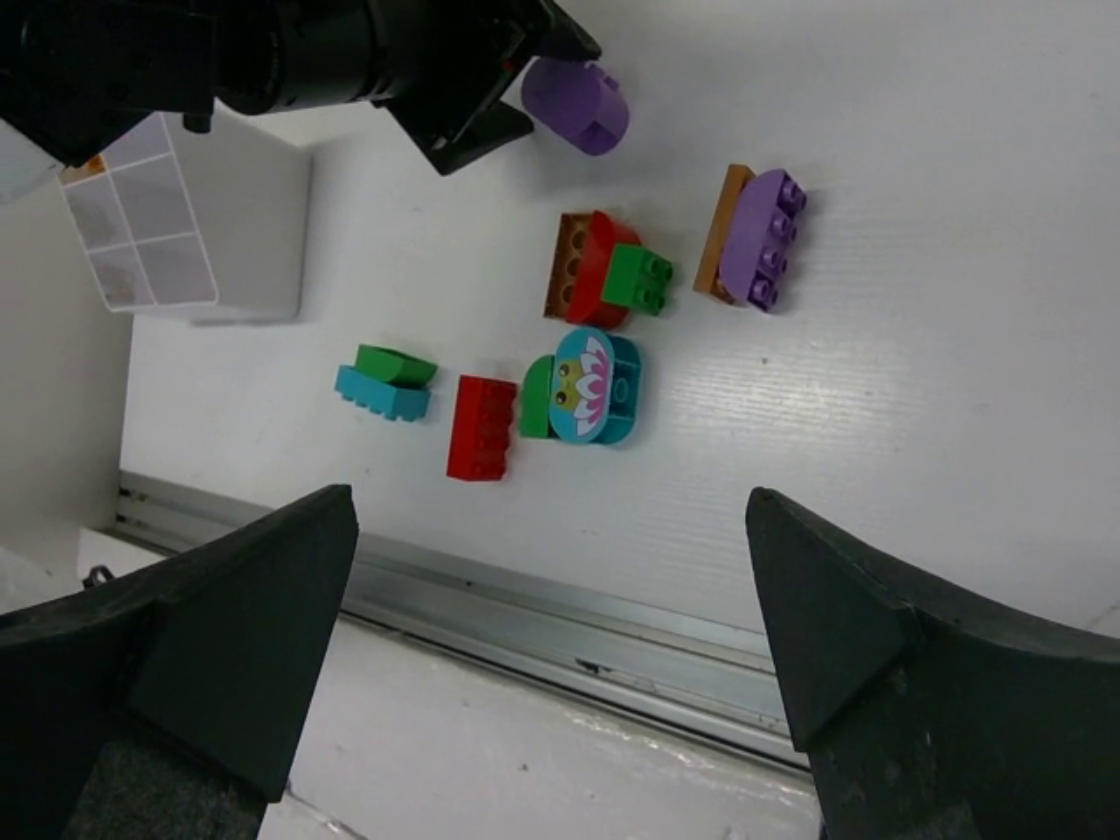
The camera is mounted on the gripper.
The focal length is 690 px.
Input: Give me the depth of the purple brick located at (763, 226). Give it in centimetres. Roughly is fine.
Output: 32 cm.
